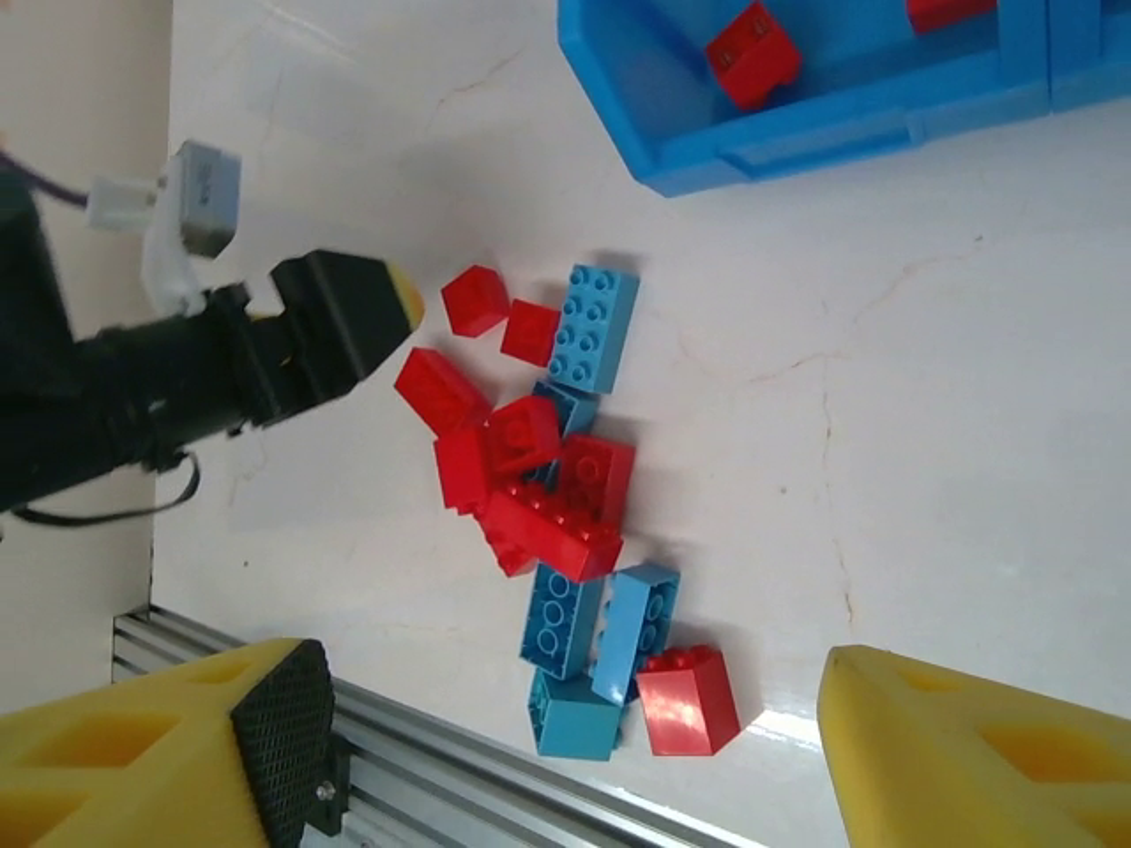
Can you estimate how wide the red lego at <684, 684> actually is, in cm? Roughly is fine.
The real-world width of the red lego at <684, 684> is close to 4 cm.
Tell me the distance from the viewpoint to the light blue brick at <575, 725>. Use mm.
The camera sees the light blue brick at <575, 725> at a depth of 352 mm.
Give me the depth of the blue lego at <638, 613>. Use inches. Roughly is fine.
Looking through the camera, the blue lego at <638, 613> is about 13 in away.
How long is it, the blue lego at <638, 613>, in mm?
The overall length of the blue lego at <638, 613> works out to 67 mm.
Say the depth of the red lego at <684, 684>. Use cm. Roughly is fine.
Seen from the camera, the red lego at <684, 684> lies at a depth of 31 cm.
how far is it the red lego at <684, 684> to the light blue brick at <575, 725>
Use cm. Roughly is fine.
The Euclidean distance from the red lego at <684, 684> to the light blue brick at <575, 725> measures 7 cm.
